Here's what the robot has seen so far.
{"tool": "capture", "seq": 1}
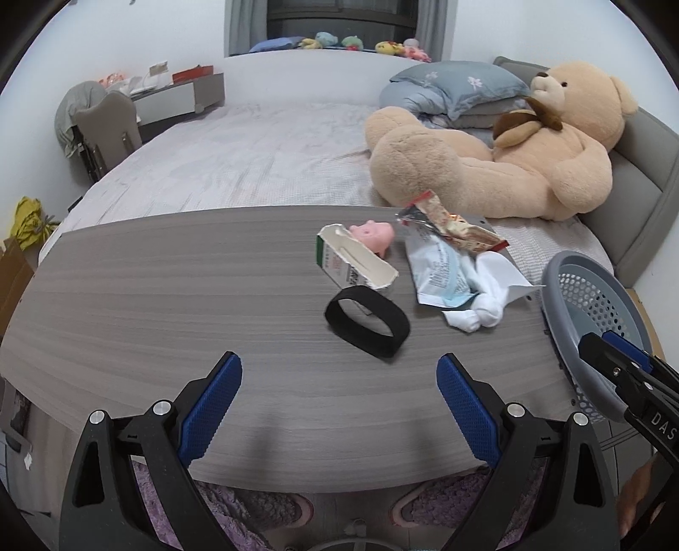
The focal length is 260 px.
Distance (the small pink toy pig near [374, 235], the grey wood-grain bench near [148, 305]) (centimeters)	24
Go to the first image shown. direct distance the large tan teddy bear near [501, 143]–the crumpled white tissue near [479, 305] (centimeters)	73
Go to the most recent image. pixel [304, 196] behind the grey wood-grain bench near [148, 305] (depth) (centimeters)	32
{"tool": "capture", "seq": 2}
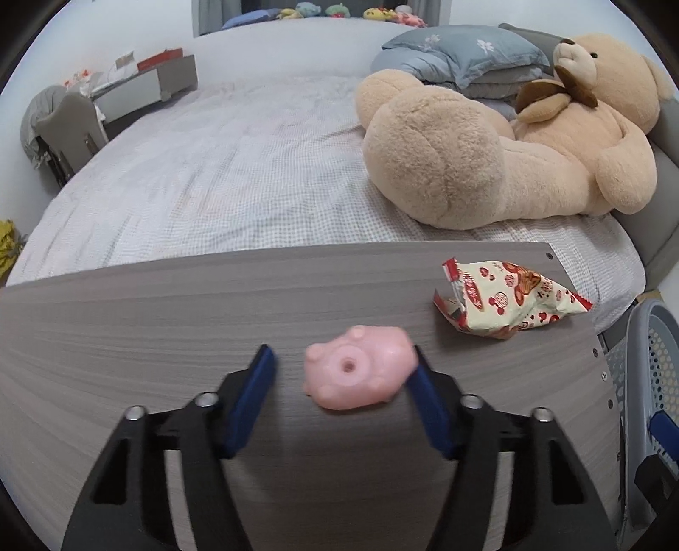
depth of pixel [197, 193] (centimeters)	38
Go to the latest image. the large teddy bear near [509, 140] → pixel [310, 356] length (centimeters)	46
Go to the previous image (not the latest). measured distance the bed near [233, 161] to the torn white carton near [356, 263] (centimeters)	65
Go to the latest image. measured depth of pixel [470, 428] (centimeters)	6
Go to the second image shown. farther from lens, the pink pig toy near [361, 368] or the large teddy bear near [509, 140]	large teddy bear
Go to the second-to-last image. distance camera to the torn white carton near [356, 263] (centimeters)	21
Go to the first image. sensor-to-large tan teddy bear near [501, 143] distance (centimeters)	62
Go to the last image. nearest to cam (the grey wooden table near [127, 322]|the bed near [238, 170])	grey wooden table
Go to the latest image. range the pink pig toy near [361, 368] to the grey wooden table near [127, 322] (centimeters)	15
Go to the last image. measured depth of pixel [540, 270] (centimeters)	17
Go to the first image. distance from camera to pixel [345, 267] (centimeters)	21
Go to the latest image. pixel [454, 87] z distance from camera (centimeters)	67
